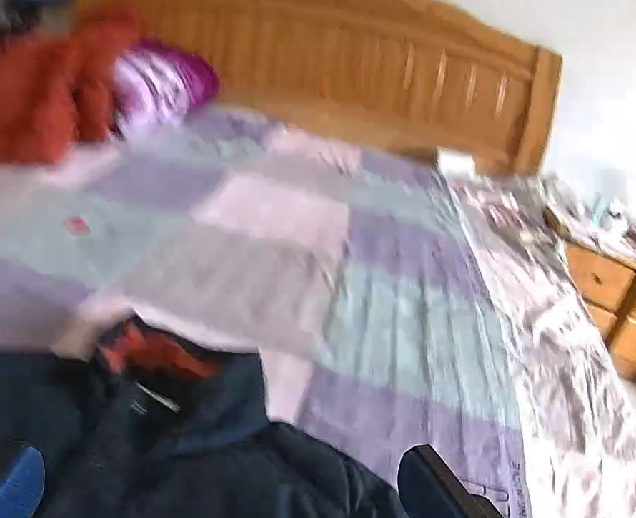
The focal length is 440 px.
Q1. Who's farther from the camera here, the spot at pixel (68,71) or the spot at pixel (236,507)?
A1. spot at pixel (68,71)

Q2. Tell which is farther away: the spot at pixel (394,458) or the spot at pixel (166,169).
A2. spot at pixel (166,169)

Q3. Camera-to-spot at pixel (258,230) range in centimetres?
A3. 85.5

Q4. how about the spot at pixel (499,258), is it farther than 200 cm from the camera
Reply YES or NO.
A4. NO.

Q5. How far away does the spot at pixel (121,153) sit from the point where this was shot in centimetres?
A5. 113.2

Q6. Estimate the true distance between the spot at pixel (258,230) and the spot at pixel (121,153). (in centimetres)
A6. 56.8

